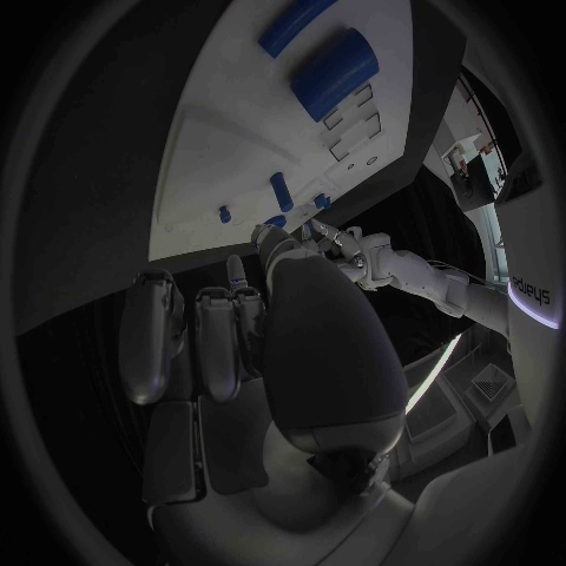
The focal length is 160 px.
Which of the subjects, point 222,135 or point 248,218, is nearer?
point 222,135

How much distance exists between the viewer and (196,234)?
0.226 metres

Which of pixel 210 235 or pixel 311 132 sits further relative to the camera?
pixel 210 235

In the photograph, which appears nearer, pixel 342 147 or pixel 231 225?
pixel 342 147

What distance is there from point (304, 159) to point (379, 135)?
0.410 feet

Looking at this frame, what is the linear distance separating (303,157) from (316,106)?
0.343 ft

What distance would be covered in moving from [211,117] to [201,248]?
22.7 cm

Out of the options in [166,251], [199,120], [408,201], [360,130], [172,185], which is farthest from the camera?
[408,201]

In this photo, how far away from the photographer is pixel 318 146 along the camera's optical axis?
0.562 feet

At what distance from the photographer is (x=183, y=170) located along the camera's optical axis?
102mm

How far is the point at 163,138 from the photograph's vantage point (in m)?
0.086

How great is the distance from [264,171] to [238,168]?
0.112 ft

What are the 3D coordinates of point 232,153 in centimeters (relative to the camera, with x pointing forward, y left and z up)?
(11.7, 4.0, 8.9)

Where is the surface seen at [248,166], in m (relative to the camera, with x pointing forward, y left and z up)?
(0.141, 0.031, 0.092)

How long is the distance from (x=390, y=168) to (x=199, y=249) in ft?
1.588

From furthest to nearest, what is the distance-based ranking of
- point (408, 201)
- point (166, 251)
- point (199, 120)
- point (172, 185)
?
point (408, 201) > point (166, 251) > point (172, 185) > point (199, 120)

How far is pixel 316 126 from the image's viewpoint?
0.138 meters

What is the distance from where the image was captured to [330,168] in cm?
22.6

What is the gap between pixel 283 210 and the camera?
0.177m

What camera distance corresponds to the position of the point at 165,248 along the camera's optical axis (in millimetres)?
208

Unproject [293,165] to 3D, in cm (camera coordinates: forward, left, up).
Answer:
(16.9, -1.7, 11.1)

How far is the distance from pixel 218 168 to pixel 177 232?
0.117 metres

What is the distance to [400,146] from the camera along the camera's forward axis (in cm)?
21.9
